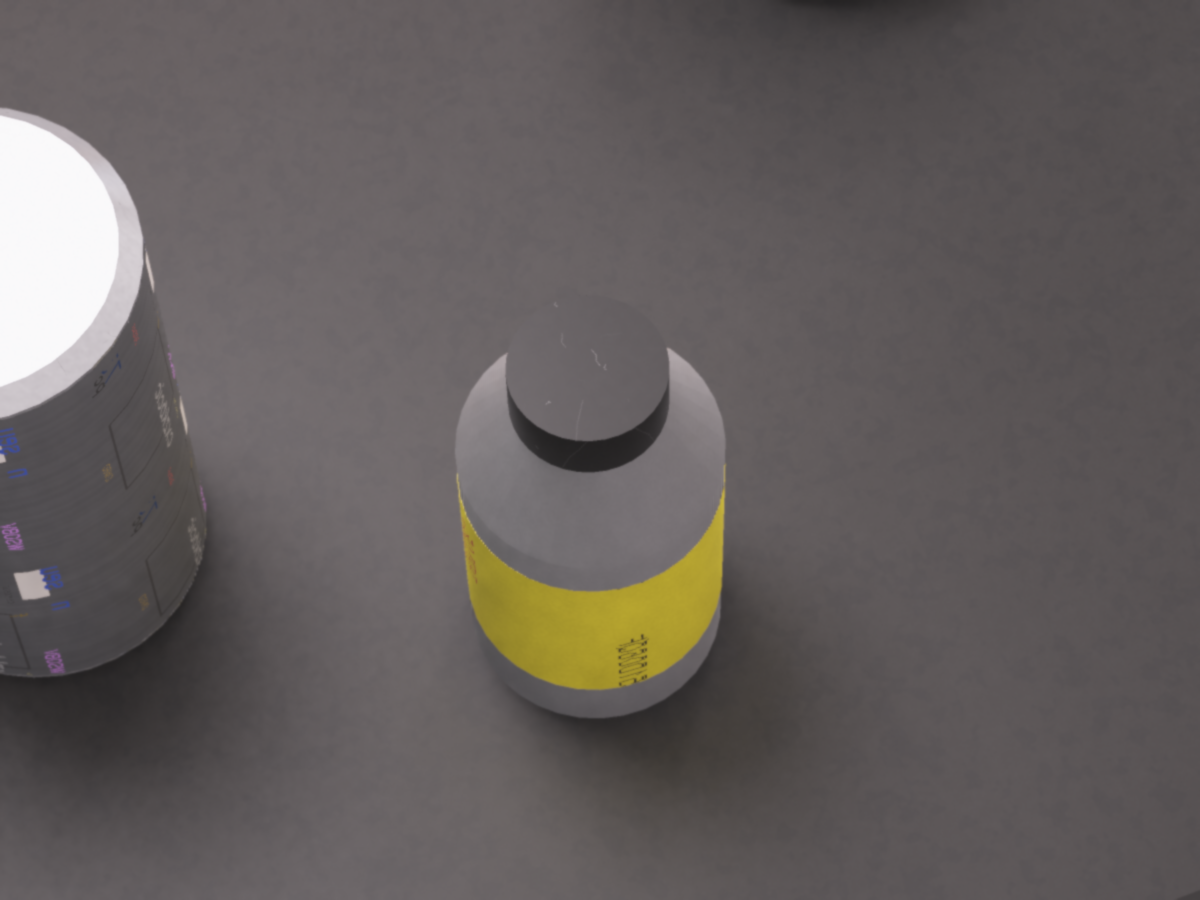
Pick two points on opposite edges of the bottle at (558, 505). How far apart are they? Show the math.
Actual size ~ 5.0 cm
Edges: (460, 503), (723, 509)
Size in the image = sqrt((723 - 460)**2 + (509 - 503)**2) = 263 px
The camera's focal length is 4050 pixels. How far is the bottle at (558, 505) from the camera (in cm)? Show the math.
Distance = focal length * actual size / size in the image = 4050 * 5.0 / 263 = 77.0 cm
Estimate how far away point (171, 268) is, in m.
0.869
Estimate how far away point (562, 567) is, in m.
0.757
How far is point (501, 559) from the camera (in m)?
0.768
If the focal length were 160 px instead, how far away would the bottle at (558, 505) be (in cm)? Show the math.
Distance = focal length * actual size / size in the image = 160 * 5.0 / 263 = 3.0 cm
